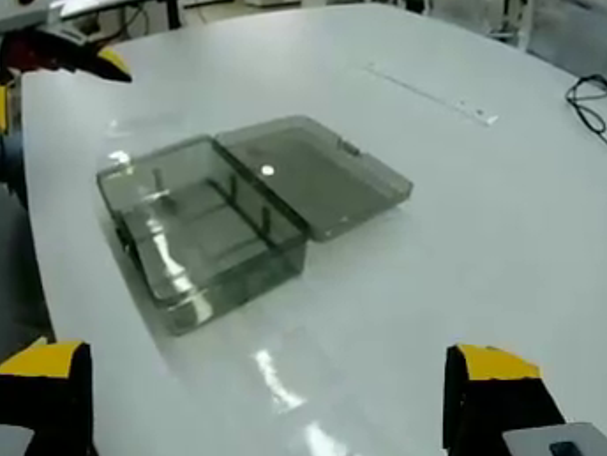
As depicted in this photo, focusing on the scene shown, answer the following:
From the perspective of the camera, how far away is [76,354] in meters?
0.096

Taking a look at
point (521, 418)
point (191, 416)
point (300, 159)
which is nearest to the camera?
point (521, 418)

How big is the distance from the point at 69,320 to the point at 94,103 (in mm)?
402

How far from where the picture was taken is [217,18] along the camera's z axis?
3.645m

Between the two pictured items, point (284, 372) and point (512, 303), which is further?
point (512, 303)

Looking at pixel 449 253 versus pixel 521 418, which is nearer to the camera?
pixel 521 418

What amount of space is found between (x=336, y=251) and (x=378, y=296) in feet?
0.175

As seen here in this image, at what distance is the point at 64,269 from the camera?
0.266 metres

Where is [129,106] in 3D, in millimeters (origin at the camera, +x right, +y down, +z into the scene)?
(-254, -174, 484)

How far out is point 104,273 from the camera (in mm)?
270

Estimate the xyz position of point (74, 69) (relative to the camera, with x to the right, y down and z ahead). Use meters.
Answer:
(-0.246, -0.166, 0.323)

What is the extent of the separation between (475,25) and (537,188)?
190.5cm

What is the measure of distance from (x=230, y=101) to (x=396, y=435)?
1.499 feet

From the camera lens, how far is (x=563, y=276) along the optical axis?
0.938ft

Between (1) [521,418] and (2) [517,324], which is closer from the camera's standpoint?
(1) [521,418]

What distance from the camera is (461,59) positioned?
0.728 m

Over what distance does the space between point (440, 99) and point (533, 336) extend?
16.26 inches

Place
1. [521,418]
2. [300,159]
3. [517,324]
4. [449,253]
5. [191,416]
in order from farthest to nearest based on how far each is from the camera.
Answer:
[300,159]
[449,253]
[517,324]
[191,416]
[521,418]

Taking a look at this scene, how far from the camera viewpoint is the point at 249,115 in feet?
1.541

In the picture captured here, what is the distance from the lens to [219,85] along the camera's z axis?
54.1cm

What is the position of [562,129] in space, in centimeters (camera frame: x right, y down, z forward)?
(44.1, -14.7, 50.5)

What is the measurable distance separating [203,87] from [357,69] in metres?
0.273

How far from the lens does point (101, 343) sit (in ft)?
0.737
